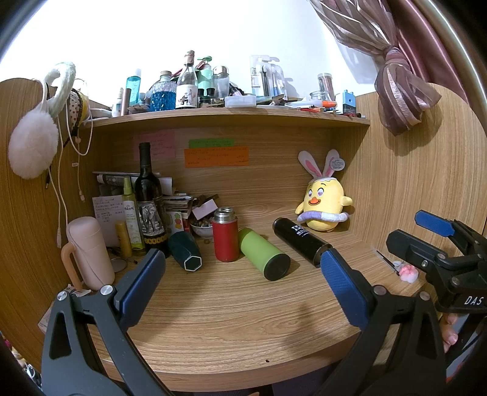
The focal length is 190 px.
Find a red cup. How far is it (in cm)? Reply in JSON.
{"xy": [225, 236], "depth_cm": 42.0}
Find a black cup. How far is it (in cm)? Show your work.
Pixel: (300, 240)
Edges: (293, 249), (306, 229)
Span in pixels = √((306 − 293)² + (249 − 229)²) = 24 px
True span ≈ 5.9 cm
Distance = focal length × true span / span in pixels = 190 × 5.9 / 24 = 46.7 cm
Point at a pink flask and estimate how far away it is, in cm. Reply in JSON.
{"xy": [90, 252], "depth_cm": 25.9}
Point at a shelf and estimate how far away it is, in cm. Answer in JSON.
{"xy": [231, 117], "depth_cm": 39.6}
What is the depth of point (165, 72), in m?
0.348
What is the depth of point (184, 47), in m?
0.481
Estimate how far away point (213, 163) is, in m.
0.593
